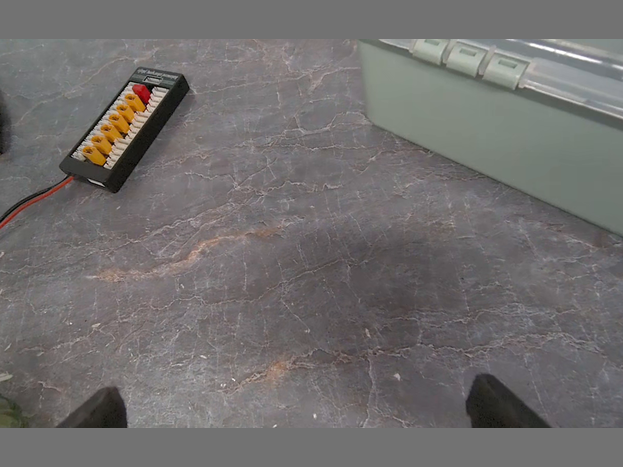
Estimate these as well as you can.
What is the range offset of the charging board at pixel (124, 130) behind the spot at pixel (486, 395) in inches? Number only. 10.0
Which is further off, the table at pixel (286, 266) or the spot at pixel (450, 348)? table at pixel (286, 266)
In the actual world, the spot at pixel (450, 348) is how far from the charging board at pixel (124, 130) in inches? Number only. 13.9
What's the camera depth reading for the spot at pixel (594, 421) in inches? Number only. 8.1
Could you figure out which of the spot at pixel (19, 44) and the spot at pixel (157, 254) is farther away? spot at pixel (19, 44)
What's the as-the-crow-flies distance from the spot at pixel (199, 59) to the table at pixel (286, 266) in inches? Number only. 11.3
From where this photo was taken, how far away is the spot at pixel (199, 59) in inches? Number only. 16.0
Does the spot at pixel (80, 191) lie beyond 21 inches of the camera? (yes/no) no
